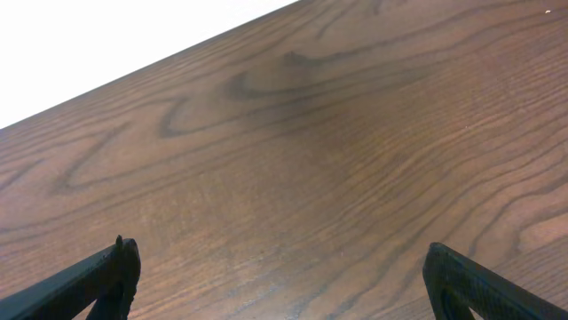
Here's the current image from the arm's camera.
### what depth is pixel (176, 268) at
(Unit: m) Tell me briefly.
The camera is separated from pixel (176, 268) by 0.288 meters.

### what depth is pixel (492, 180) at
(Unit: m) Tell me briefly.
The camera is separated from pixel (492, 180) by 0.277 meters.

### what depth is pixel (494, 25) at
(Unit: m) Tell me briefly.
The camera is separated from pixel (494, 25) by 0.320 meters.

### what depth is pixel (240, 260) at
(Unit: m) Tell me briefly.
The camera is separated from pixel (240, 260) by 0.283 meters.

